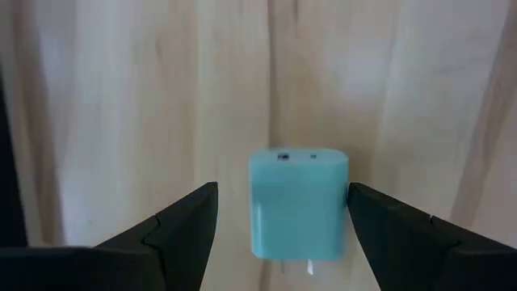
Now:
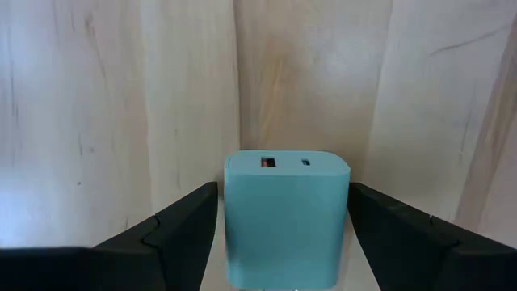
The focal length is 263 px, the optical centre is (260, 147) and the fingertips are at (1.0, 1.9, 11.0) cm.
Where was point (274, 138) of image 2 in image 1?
[297, 140]
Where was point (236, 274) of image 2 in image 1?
[259, 247]
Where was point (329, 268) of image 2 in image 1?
[333, 244]
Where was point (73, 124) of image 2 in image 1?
[138, 129]
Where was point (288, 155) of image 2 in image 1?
[303, 152]
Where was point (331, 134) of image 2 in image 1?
[344, 138]
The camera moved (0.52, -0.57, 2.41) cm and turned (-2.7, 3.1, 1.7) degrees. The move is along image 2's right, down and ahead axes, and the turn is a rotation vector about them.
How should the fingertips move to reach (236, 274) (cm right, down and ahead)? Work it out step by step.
Match in image 1: (259, 247)
Lens distortion: small
Corrected for the turn = (259, 247) rotated by (2.7, -3.1, -1.7) degrees = (248, 233)
Shift in y = 233 - 274 = -41 px
Pixels from centre = 233 - 147 = 86 px
Depth = (focal length × move down - pixels from centre × move ahead) / shift = (263 × (-0.57) - 86 × 2.41) / (-41) = (-149.91 - 207.26) / (-41) = -357.17 / (-41) = 8.7 cm
Right of the camera = (x - centre x) × depth / focal length = (236 - 260) × 8.7 / 263 = -0.8 cm
Down from the camera = (y - centre y) × depth / focal length = (274 - 147) × 8.7 / 263 = 4.2 cm
From the fingertips = (right, down, depth) - fingertips = (-0.8, 4.2, 8.7) - (1.0, 1.9, 11.0) = (-1.8, 2.3, -2.3) cm
Between the fingers? maybe
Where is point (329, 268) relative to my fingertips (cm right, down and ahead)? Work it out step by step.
Match in image 1: (333, 244)
Lens distortion: small
Corrected for the turn = (333, 244) rotated by (2.7, -3.1, -1.7) degrees = (319, 227)
Shift in y = 227 - 268 = -41 px
Pixels from centre = 227 - 147 = 80 px
Depth = (focal length × move down - pixels from centre × move ahead) / shift = (263 × (-0.57) - 80 × 2.41) / (-41) = (-149.91 - 192.8) / (-41) = -342.71 / (-41) = 8.4 cm
Right of the camera = (x - centre x) × depth / focal length = (329 - 260) × 8.4 / 263 = 2.2 cm
Down from the camera = (y - centre y) × depth / focal length = (268 - 147) × 8.4 / 263 = 3.9 cm
From the fingertips = (right, down, depth) - fingertips = (2.2, 3.9, 8.4) - (1.0, 1.9, 11.0) = (1.2, 2.0, -2.6) cm
Between the fingers? maybe
